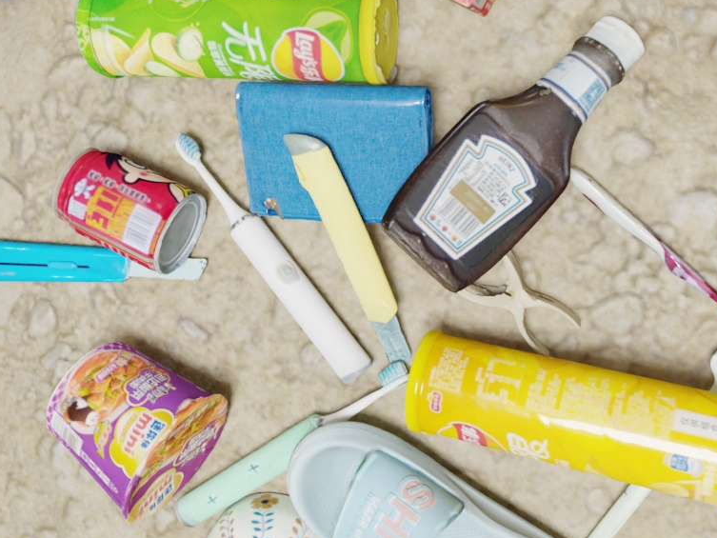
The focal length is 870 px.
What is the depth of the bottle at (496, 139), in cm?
55.3
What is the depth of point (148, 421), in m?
0.605
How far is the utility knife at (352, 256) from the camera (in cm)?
60.1
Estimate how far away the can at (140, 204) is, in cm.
64.4
